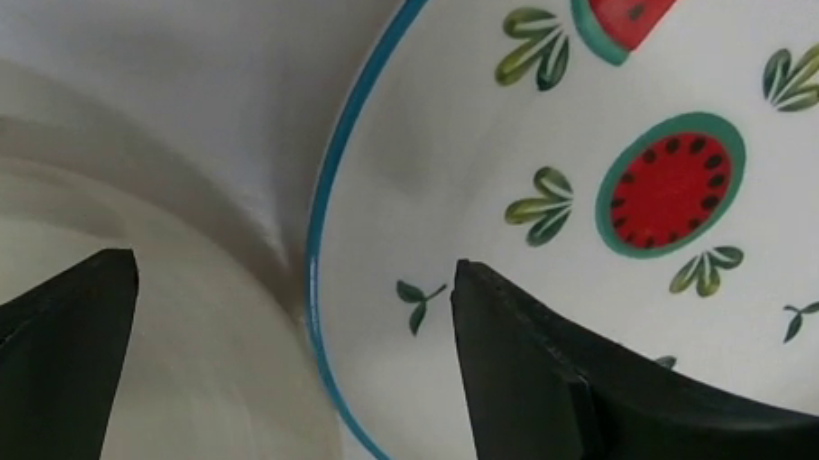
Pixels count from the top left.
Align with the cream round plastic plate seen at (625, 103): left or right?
Right.
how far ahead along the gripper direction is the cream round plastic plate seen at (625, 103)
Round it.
0.04 metres.
